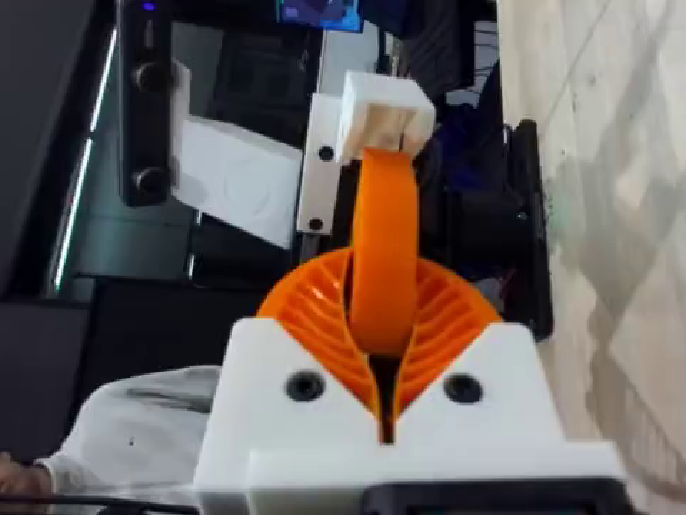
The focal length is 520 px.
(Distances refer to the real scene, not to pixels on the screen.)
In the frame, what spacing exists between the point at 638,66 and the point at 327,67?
2.477m

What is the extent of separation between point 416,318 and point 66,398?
204.9cm

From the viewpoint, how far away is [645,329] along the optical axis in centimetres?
27.7

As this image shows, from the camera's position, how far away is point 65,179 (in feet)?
8.320

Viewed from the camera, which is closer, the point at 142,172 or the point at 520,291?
the point at 142,172

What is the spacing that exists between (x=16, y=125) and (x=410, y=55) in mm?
2041

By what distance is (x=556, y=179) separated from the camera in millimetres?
398

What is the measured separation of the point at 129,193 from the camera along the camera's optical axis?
0.331 m

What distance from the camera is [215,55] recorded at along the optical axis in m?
3.701

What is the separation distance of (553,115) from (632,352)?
0.214 m

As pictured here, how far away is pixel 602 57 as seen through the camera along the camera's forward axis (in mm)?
349

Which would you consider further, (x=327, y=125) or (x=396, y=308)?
(x=327, y=125)

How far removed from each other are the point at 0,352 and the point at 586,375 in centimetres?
209.6

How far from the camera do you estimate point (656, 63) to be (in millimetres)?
290

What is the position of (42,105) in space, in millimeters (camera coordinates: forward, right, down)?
(2404, -1344, -684)

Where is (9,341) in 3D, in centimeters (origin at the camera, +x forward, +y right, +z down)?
(192.4, -118.2, 29.7)

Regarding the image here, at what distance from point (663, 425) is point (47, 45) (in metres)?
2.910

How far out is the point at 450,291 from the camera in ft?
0.479

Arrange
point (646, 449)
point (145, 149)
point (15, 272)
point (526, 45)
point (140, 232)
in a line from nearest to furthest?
point (646, 449)
point (145, 149)
point (526, 45)
point (15, 272)
point (140, 232)

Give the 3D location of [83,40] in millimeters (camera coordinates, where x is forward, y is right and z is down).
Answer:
(2560, -1241, -1041)

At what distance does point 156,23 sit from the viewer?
29.4 centimetres

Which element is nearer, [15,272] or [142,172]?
[142,172]

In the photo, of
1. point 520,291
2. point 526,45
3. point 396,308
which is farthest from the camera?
point 526,45
